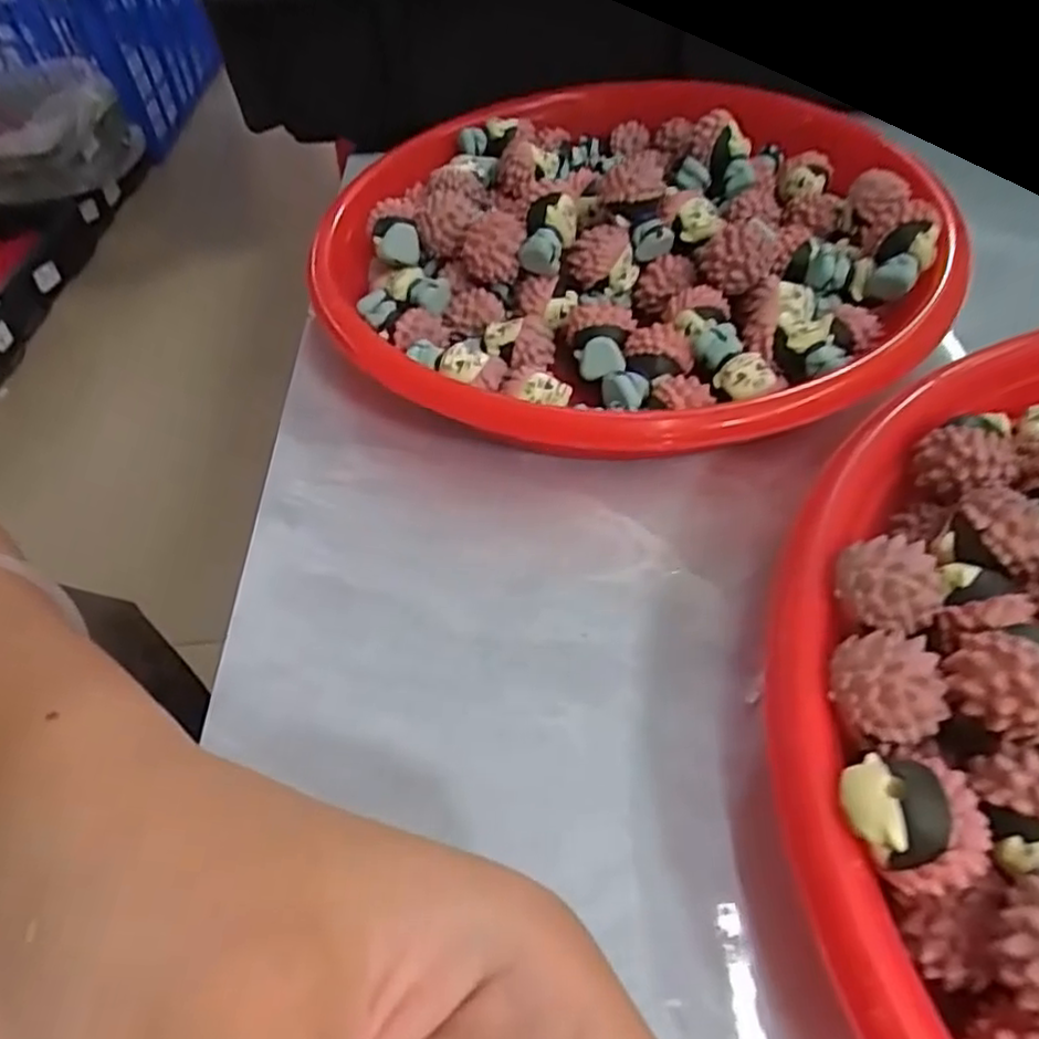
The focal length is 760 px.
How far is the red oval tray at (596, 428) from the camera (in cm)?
24.6
